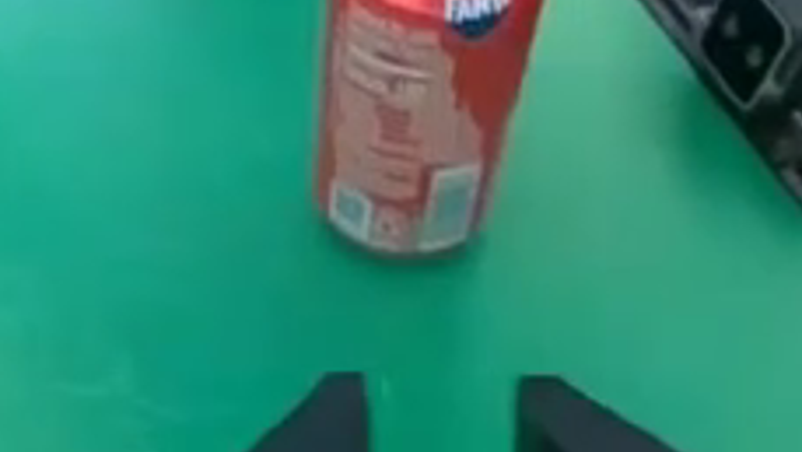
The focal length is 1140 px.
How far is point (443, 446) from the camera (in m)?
0.382
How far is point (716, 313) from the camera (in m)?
0.430
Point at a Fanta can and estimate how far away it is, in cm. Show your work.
Location: (429, 57)
Edge pixels: (323, 38), (522, 77)
Size in the image = √((522 − 323)² + (77 − 38)²) = 203 px
Actual size ≈ 6.4 cm
Distance from the camera = focal length × actual size ÷ size in the image = 1140 × 6.4 ÷ 203 = 35.9 cm
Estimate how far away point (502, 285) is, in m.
0.436
